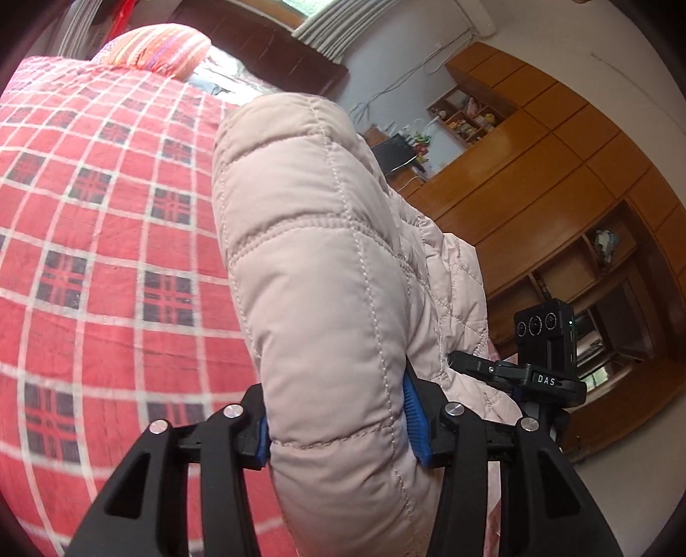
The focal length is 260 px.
From the lens, the surface at (545,202) is about one hundred thirty-three centimetres away.
The estimated depth of the surface at (534,187) from the camera is one hundred thirty-nine centimetres.
In this photo, of the surface at (451,99) and the surface at (495,280), the more distant one is the surface at (451,99).
Between the surface at (425,386) and the surface at (537,432), the more distant from the lens is the surface at (425,386).
The surface at (495,280) lies at a distance from the surface at (534,187) of about seventy-five centimetres.
